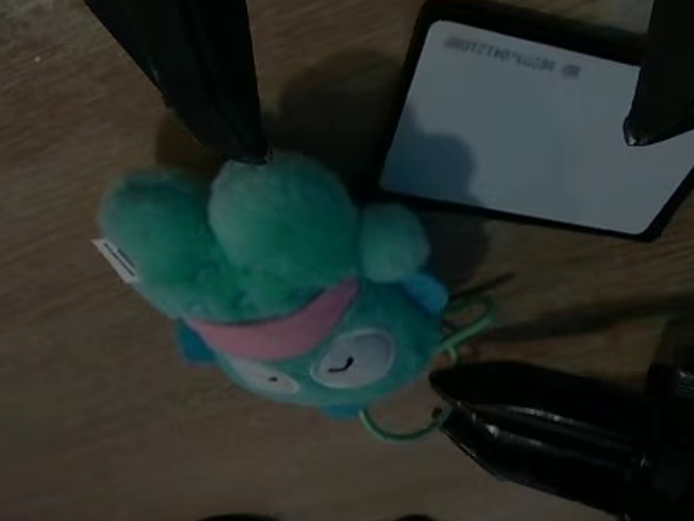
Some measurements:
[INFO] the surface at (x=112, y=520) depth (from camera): 36.5cm
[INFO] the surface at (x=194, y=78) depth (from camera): 7.8cm
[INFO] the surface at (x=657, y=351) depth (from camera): 25.3cm
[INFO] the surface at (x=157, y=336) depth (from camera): 24.9cm
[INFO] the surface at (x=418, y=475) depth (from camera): 33.6cm
